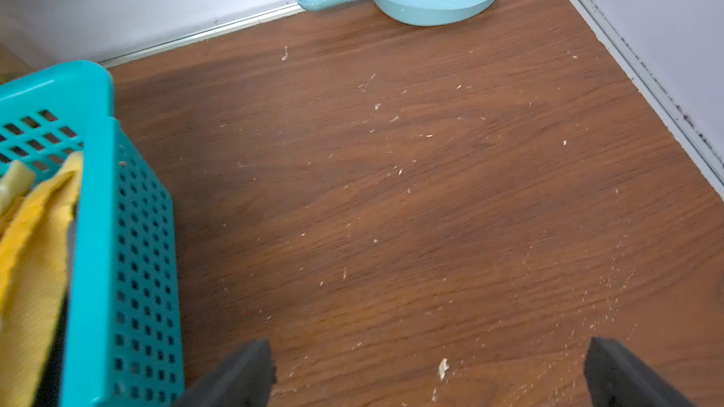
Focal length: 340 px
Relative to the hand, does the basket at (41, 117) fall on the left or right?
Left, no doubt.
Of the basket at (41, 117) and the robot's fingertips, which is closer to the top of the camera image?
The basket at (41, 117) is nearer the top of the camera image than the robot's fingertips.
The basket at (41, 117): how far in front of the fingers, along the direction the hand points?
Around 14.8 cm forward.
